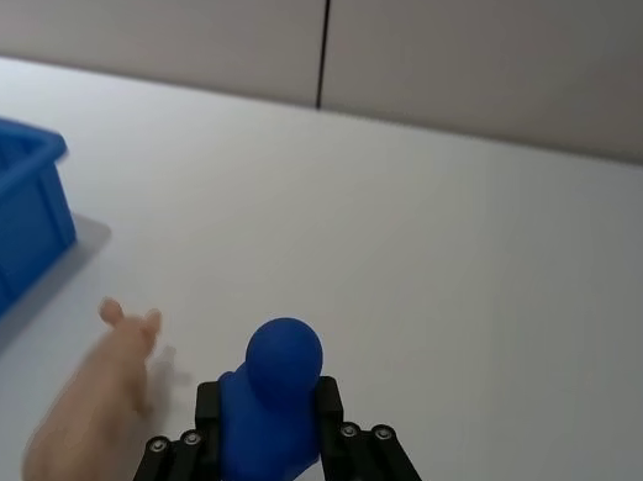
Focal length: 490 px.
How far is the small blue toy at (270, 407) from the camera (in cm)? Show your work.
Physical size ≈ 3.0 cm
Opposite edges: (221, 407), (312, 407)
Size in the image = 312 - 221 = 91 px
Depth = focal length · physical size / size in the image = 490 · 3.0 / 91 = 16.2 cm
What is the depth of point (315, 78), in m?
0.44
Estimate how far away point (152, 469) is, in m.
0.14
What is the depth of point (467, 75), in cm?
39.0
